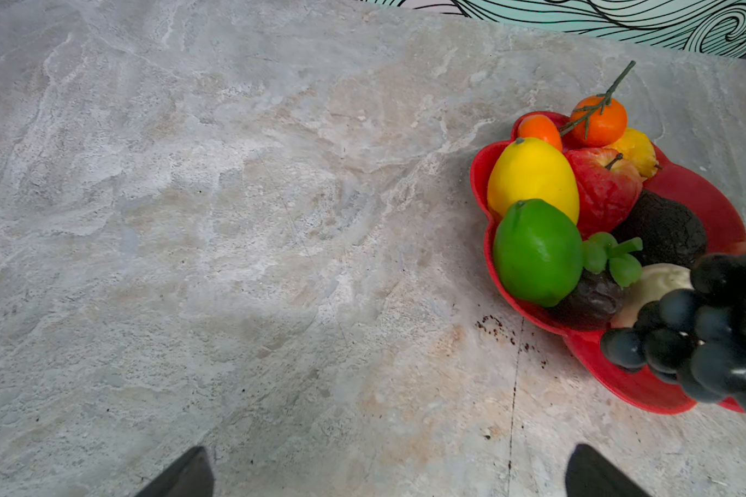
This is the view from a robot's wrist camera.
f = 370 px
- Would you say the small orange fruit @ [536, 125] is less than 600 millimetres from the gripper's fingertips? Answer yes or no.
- Yes
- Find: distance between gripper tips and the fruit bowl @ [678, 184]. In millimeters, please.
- Measured at the fingertips, my distance to the fruit bowl is 378 millimetres.
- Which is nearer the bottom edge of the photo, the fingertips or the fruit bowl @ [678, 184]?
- The fingertips are closer to the bottom edge than the fruit bowl @ [678, 184].
